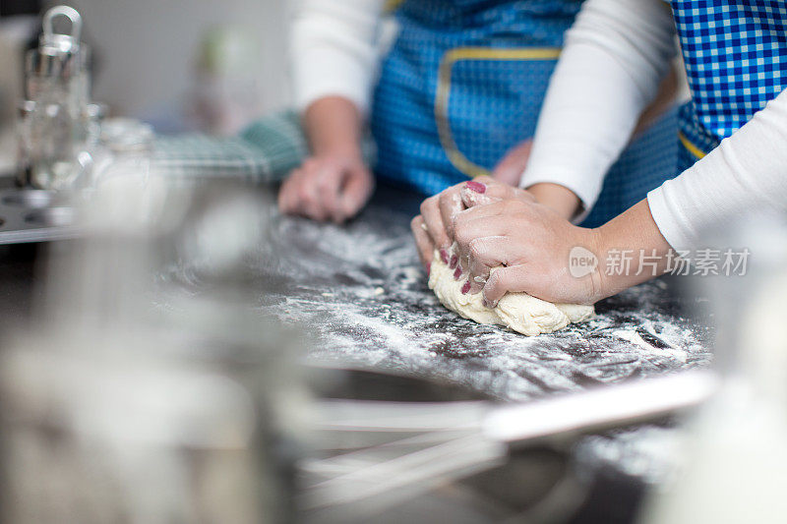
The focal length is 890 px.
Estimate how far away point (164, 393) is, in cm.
77.8
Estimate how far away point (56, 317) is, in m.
0.895
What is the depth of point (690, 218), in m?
0.893
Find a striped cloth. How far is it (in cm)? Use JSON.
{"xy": [235, 152], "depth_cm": 136.0}
